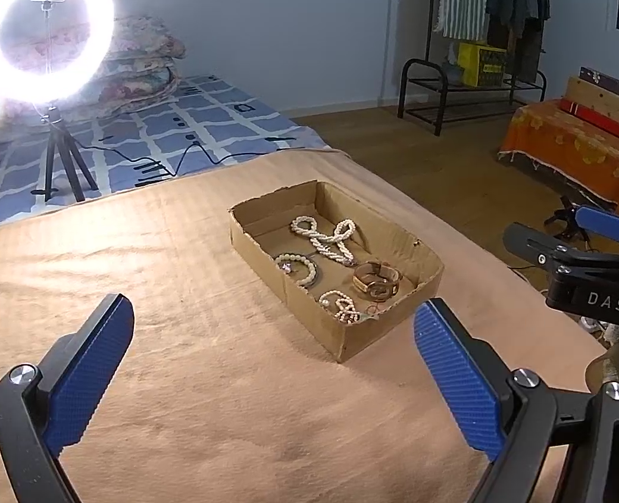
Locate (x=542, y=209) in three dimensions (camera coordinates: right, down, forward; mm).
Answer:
(983, -137, 1312)

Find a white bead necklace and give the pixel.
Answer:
(331, 242)

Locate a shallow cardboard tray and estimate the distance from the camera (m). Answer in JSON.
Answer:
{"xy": [369, 337], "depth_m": 0.393}

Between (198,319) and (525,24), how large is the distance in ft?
8.537

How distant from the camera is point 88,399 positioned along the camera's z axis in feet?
0.269

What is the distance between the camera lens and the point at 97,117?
1.010m

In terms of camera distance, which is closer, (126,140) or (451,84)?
(126,140)

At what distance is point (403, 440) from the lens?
316 mm

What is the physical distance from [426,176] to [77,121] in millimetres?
1376

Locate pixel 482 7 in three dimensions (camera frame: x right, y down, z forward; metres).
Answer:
(1.126, -1.427, 1.705)

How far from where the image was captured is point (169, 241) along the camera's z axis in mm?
529

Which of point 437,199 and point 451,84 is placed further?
point 451,84

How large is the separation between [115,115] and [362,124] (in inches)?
53.25

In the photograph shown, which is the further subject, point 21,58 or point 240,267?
point 21,58

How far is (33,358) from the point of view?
13.02 inches

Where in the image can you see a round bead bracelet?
(298,268)

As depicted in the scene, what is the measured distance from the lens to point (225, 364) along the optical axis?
37.4 cm

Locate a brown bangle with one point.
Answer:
(376, 279)

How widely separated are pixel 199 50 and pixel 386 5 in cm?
121.4

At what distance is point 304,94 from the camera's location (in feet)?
6.398

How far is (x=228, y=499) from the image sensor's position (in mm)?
260
